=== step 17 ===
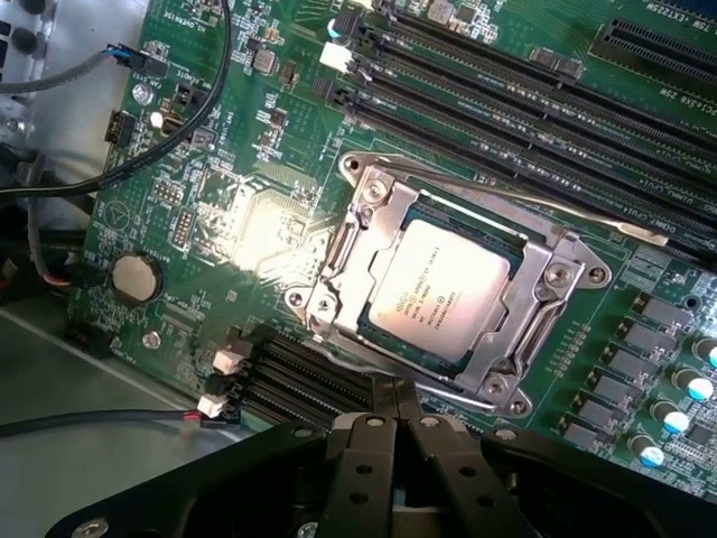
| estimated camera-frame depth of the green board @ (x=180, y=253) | 18.1 cm. |
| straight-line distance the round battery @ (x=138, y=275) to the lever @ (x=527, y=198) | 15.4 cm. |
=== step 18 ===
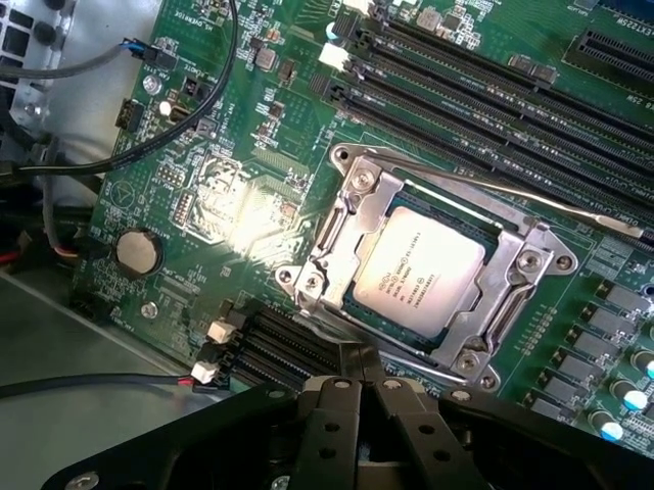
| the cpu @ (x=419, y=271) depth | 15.4 cm. |
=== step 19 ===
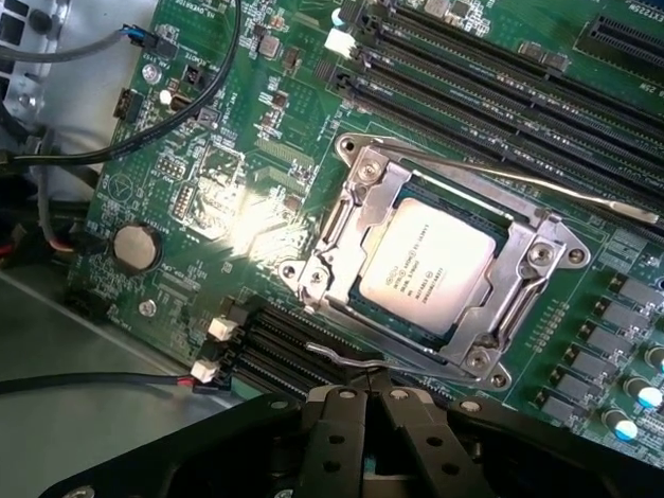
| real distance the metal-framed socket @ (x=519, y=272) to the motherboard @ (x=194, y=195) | 13.3 cm. |
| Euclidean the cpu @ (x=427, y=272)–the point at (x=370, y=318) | 3.0 cm. |
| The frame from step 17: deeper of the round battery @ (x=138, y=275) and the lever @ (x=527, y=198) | The round battery. |
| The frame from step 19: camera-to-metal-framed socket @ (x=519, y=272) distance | 15.2 cm. |
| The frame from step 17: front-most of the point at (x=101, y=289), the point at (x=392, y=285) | The point at (x=392, y=285). |
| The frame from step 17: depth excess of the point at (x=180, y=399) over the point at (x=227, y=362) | 2.7 cm. |
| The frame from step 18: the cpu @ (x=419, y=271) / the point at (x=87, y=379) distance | 13.6 cm. |
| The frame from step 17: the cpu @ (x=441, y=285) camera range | 15.5 cm. |
